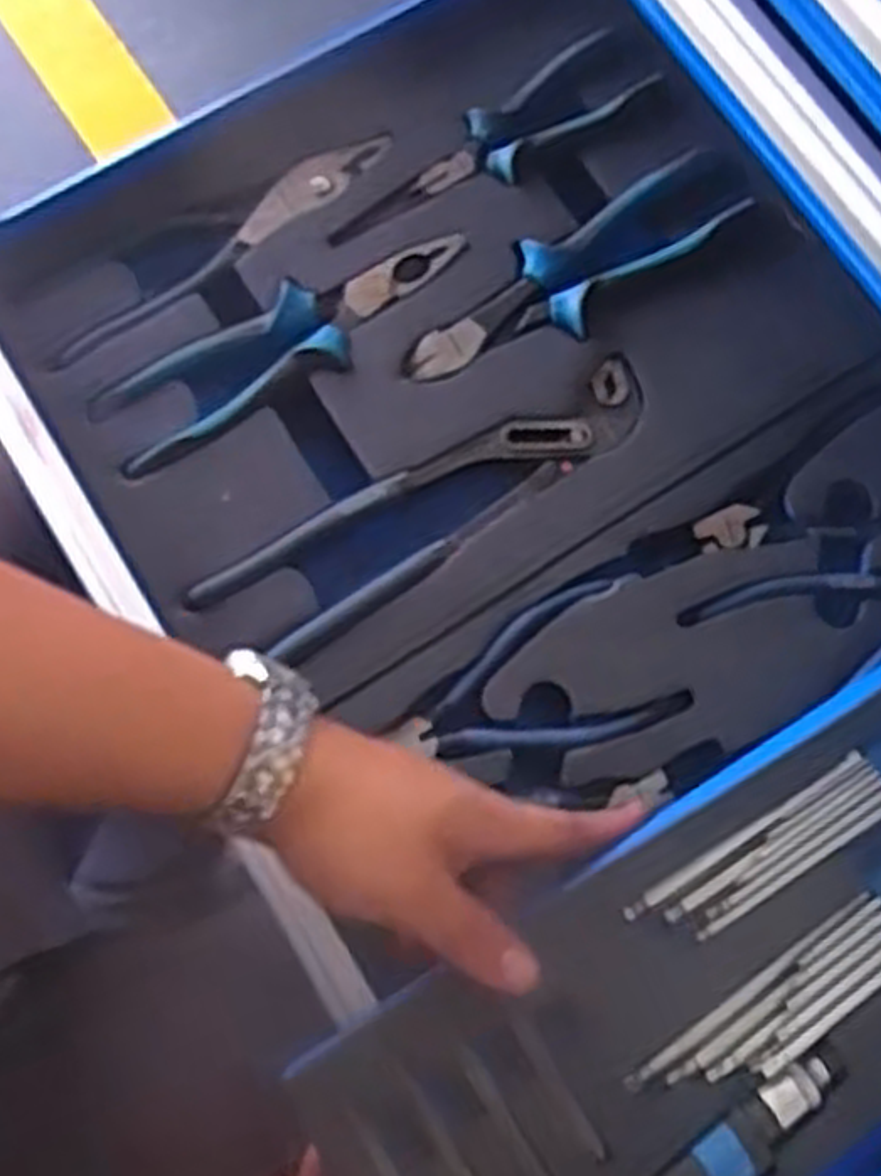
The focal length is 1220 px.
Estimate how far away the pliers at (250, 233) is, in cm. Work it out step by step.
Edge pixels: (50, 362), (389, 137)
Real size parallel to the image plane ≈ 21.2 cm
Apparent size = √((389 - 50)² + (362 - 137)²) = 407 px
Distance from the camera = focal length · real size / apparent size = 1220 · 21.2 / 407 = 63.5 cm
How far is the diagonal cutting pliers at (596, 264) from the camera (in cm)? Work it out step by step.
Edge pixels: (403, 368), (749, 186)
Real size parallel to the image plane ≈ 19.8 cm
Apparent size = √((749 - 403)² + (368 - 186)²) = 391 px
Distance from the camera = focal length · real size / apparent size = 1220 · 19.8 / 391 = 61.8 cm
